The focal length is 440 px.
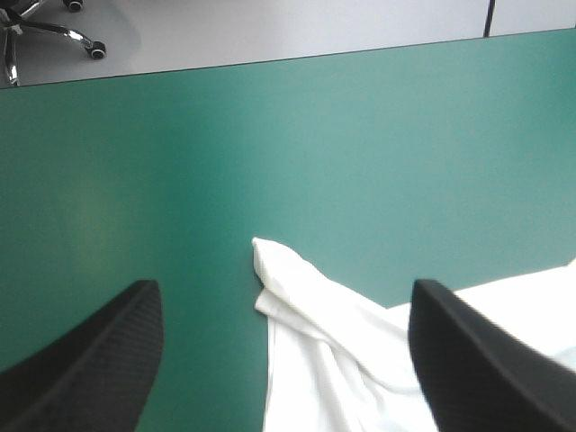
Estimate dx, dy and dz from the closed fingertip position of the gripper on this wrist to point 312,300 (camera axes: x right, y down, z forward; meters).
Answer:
(0.023, 0.060, 0.262)

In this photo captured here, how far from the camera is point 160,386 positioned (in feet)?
1.214

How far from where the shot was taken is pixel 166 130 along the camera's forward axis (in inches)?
19.27

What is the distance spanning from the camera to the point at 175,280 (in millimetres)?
411

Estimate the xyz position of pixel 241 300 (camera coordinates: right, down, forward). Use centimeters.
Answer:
(-3.9, 9.6, 40.2)

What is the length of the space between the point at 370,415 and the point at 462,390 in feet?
0.957

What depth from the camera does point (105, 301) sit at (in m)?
0.403

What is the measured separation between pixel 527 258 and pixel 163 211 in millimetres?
349

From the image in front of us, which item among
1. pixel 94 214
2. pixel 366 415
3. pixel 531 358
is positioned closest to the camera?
pixel 531 358

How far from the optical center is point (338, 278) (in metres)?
0.409

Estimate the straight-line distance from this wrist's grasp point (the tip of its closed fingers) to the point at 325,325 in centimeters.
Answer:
26.7

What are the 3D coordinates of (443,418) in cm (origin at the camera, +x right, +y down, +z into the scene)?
(3.5, 5.0, 9.9)

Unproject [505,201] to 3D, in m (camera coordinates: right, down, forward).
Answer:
(0.217, 0.007, 0.442)

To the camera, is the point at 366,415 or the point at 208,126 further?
the point at 208,126

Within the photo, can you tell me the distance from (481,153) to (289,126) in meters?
0.204

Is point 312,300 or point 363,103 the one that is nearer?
point 312,300

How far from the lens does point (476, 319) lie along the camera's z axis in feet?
0.308

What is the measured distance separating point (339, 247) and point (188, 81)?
0.265m

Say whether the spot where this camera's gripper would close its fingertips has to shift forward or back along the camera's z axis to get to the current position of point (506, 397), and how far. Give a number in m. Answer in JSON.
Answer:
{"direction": "back", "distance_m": 0.048}

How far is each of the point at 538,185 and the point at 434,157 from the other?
0.103 metres

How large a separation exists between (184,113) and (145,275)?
7.38 inches

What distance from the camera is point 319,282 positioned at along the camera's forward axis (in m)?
0.393

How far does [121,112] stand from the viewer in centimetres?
50.2

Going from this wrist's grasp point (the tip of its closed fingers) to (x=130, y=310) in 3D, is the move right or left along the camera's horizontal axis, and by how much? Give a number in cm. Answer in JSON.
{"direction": "left", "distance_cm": 3.5}

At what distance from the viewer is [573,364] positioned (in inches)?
14.69

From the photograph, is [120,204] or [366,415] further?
[120,204]

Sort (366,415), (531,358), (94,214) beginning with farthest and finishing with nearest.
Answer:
(94,214) > (366,415) > (531,358)
